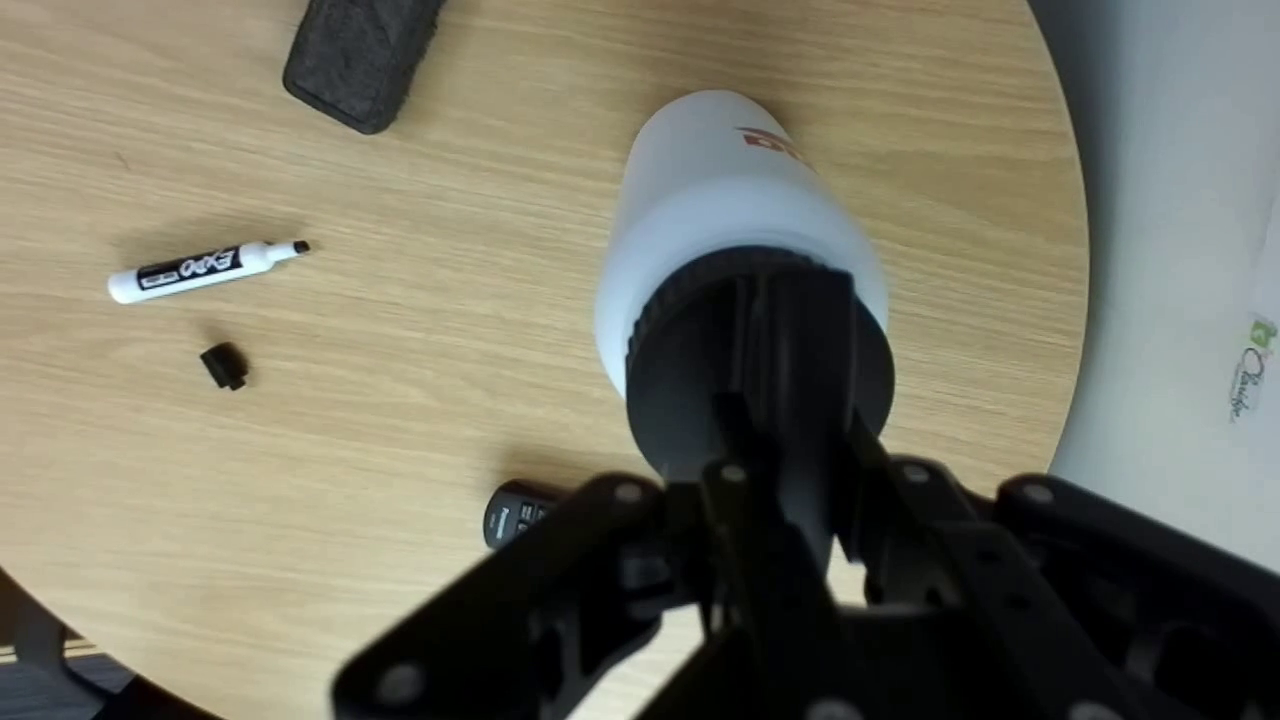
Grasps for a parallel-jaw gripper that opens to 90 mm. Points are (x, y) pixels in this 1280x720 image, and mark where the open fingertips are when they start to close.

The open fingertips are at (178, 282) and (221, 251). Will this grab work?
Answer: No

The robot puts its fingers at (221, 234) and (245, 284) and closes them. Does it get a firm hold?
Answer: Yes

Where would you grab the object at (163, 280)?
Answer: [[200, 232], [232, 293]]

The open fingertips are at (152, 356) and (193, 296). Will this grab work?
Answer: No

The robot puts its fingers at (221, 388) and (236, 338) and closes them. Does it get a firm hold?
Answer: Yes

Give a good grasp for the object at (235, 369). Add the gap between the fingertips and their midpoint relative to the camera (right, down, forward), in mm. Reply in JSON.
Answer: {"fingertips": [[202, 325], [255, 400]], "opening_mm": 57, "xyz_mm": [-260, 1, 460]}

